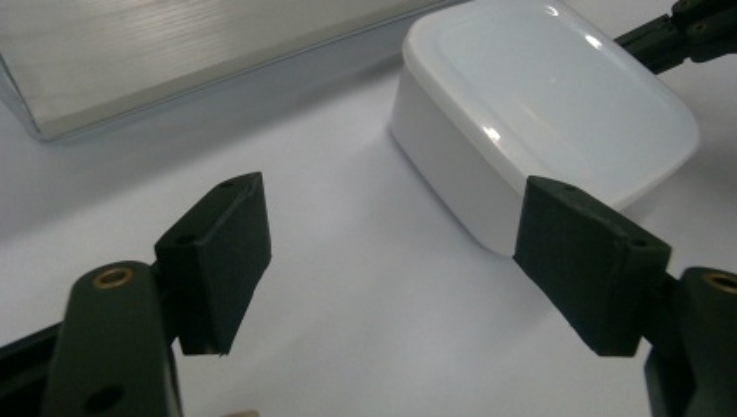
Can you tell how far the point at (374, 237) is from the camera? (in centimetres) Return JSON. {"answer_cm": 18.9}
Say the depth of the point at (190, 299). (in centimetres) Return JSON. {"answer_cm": 7.3}
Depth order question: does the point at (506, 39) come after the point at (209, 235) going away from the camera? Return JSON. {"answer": true}
